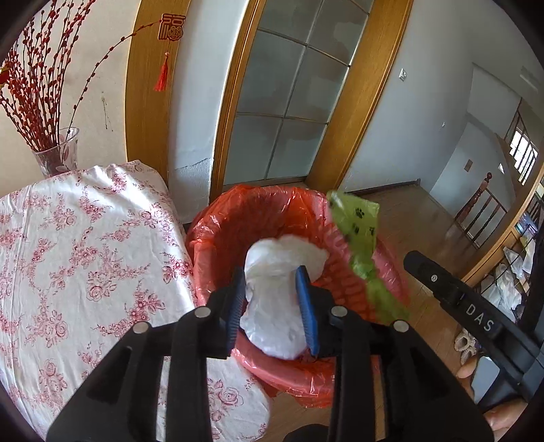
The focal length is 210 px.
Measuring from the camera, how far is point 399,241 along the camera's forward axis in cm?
161.5

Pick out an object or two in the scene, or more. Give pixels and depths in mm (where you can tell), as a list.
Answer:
- red-lined trash basket (238,218): 263 mm
- crumpled white plastic bag (282,292)
- table (68,238)

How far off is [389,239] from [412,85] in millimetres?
1357

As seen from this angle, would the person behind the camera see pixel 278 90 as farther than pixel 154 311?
Yes

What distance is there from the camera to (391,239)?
1.594 metres

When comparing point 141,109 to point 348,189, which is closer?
point 141,109

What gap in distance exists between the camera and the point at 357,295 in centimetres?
31.9

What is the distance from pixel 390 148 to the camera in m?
1.649

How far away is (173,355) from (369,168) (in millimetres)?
1932

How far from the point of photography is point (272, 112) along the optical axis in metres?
1.168

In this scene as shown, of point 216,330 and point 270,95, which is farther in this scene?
point 270,95

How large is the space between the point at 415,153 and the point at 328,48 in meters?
1.848

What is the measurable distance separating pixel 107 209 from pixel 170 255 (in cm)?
12.1

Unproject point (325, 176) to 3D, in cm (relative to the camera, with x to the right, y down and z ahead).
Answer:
(43.5, -35.9, 158.5)

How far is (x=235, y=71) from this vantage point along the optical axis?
1.960ft

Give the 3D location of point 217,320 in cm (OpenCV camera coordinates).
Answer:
(-2.1, 3.9, 7.4)

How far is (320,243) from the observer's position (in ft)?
1.205

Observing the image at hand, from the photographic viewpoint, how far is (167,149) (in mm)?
680
